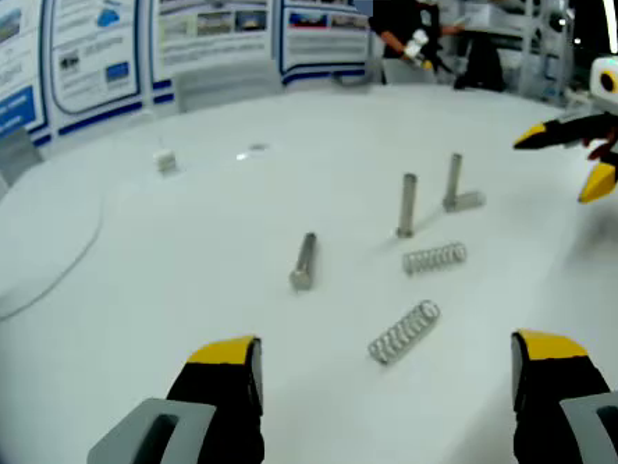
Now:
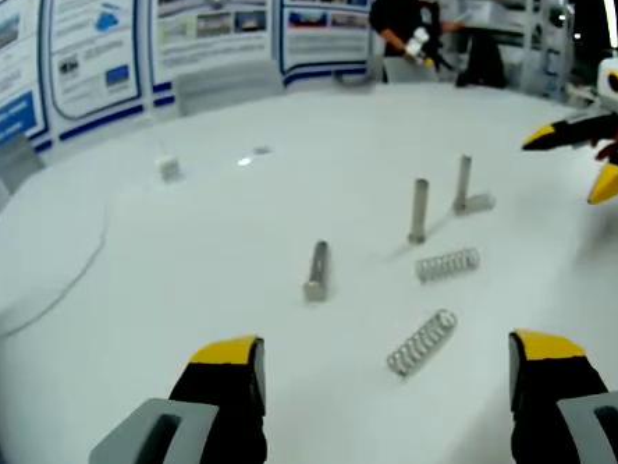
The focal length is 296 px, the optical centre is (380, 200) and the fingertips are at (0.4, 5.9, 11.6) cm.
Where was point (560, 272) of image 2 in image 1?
[551, 270]
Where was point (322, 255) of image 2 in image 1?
[310, 246]
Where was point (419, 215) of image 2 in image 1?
[408, 209]
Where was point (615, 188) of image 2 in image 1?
[607, 187]
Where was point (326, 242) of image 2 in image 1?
[316, 234]
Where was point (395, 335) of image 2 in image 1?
[379, 325]
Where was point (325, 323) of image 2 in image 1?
[312, 313]
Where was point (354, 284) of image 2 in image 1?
[341, 275]
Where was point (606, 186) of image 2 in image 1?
[597, 184]
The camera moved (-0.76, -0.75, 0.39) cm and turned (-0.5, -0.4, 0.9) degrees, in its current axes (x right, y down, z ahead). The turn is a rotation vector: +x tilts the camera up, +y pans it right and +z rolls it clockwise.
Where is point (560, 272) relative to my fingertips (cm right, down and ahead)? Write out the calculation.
In image 1: (551, 270)
Lens distortion: too large to triangulate
Estimated depth ≈ 22.5 cm
Right of the camera ≈ 16.1 cm
Down from the camera ≈ 6.4 cm
From the fingertips = (right, down, depth) − fingertips = (16.1, 6.4, 22.5) − (0.4, 5.9, 11.6) = (15.7, 0.5, 10.9) cm
Between the fingers? no
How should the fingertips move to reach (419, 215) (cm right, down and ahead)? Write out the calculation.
In image 1: (408, 209)
Lens distortion: small
Corrected for the turn = (408, 209) rotated by (0.5, 0.4, -0.9) degrees = (410, 206)
Parallax in x = 410 − 419 = -9 px, too small to triangulate
Estimated depth ≈ 25.2 cm
Right of the camera = (x − centre x) × depth ÷ focal length = (419 − 380) × 25.2 ÷ 296 = 3.3 cm
Down from the camera = (y − centre y) × depth ÷ focal length = (215 − 200) × 25.2 ÷ 296 = 1.3 cm
From the fingertips = (right, down, depth) − fingertips = (3.3, 1.3, 25.2) − (0.4, 5.9, 11.6) = (2.9, -4.6, 13.6) cm
Between the fingers? no
